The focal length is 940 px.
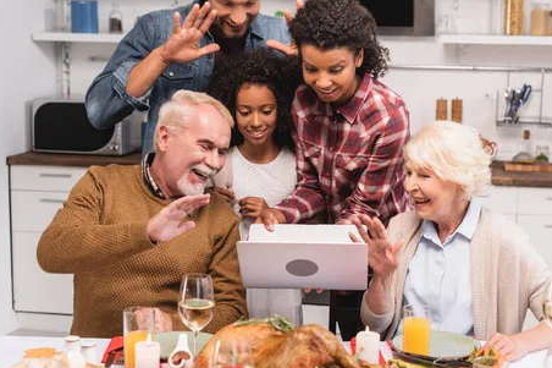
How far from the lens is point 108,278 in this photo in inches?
101

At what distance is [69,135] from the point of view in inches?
189

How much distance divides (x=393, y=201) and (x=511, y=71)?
2.28 meters

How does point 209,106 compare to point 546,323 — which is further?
point 209,106

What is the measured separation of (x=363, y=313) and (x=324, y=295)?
0.99 meters

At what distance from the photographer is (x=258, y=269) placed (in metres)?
2.29

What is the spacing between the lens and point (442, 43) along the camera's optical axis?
483cm

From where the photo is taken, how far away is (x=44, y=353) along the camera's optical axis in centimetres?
203

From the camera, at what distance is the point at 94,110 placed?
2962mm

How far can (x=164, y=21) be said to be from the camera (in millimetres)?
3004

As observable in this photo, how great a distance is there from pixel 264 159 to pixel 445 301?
0.73 meters

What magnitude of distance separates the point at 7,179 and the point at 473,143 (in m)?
2.91

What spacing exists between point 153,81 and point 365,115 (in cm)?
63

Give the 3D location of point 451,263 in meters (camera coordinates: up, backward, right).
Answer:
(-0.21, -2.49, 0.47)

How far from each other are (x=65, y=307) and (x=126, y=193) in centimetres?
233

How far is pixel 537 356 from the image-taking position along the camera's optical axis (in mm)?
2160

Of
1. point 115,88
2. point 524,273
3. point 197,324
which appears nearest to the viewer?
point 197,324

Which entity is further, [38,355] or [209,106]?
[209,106]

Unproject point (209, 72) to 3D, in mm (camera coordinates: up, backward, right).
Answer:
(347, -2945, -207)

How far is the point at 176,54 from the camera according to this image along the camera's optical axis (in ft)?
8.78

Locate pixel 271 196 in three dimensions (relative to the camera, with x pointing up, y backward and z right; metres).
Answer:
(-0.04, -2.87, -0.01)

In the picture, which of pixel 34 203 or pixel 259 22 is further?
pixel 34 203

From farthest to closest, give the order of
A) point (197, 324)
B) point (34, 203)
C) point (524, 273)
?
1. point (34, 203)
2. point (524, 273)
3. point (197, 324)
